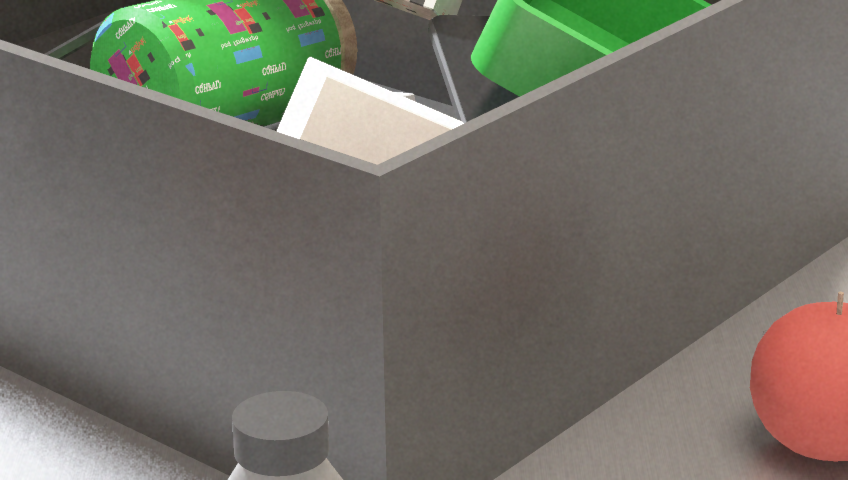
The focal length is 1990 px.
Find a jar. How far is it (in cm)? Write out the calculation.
Location: (225, 50)
Edge pixels: (90, 63), (355, 63)
Size in pixels = 355 - 90 = 265 px
Physical size ≈ 16.1 cm
Depth = focal length * physical size / size in pixels = 1990 * 16.1 / 265 = 120.9 cm
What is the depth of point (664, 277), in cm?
94.1
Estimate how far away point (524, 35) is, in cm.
98.7
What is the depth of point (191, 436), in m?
0.89
